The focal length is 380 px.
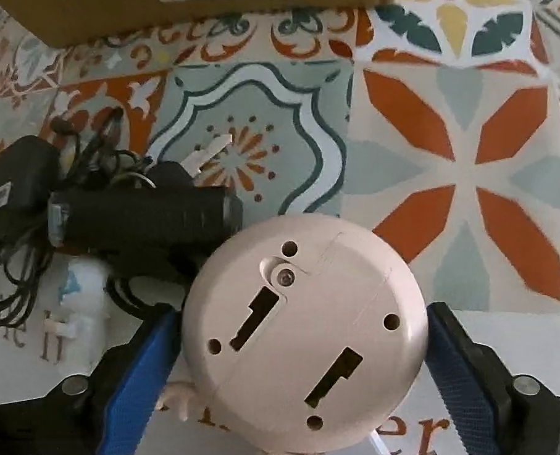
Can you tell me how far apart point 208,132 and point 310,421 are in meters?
0.12

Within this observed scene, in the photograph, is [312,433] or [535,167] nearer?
[312,433]

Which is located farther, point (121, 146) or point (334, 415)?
point (121, 146)

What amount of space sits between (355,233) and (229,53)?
0.12m

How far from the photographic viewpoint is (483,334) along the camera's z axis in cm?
11.4

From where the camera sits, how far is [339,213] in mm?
138

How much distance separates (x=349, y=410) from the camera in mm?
89

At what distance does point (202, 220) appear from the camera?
0.392ft

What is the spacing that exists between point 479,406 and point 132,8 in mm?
227

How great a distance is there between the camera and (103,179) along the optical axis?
158 mm

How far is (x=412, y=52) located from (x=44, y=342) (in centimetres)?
22.3

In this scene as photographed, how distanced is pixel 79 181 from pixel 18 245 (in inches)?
1.59

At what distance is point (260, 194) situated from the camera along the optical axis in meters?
0.15

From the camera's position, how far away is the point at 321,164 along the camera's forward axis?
14.4cm

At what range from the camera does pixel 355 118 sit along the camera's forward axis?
0.15 meters

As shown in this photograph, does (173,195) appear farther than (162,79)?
No

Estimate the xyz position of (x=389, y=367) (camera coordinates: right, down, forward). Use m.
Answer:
(0.028, 0.036, 0.091)

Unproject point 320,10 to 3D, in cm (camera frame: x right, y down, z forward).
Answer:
(1.9, -10.7, 16.5)

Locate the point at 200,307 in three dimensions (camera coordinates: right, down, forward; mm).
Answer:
(-21, 22, 100)

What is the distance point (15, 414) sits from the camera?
0.07m

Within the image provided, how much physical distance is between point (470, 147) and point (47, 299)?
0.673ft

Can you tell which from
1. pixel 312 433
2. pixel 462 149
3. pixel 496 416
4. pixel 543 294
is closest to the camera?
pixel 496 416

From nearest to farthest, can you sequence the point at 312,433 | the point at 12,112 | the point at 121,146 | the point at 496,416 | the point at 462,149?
the point at 496,416, the point at 312,433, the point at 462,149, the point at 121,146, the point at 12,112
